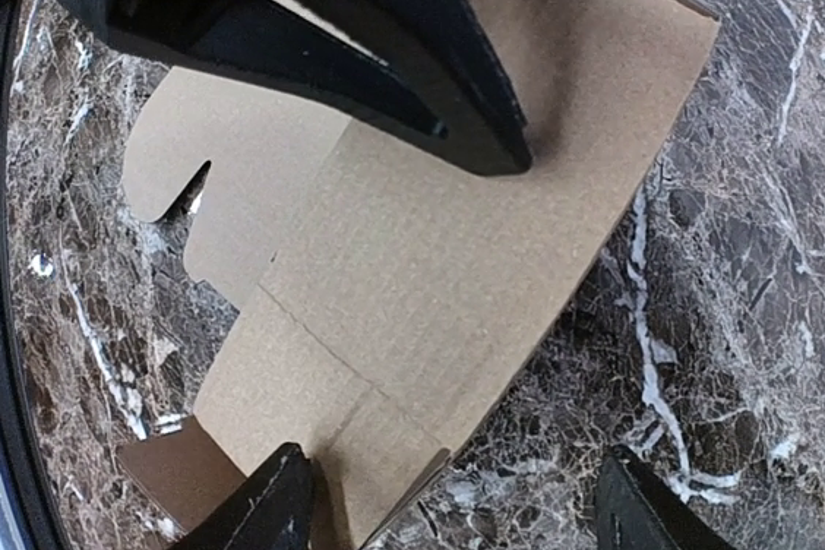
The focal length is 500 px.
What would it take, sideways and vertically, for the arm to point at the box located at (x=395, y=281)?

1.2 cm to the left and 3.4 cm up

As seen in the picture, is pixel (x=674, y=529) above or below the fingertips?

Below

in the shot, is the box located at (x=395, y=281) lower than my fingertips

No

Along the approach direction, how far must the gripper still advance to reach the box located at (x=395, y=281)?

About 2.0 cm

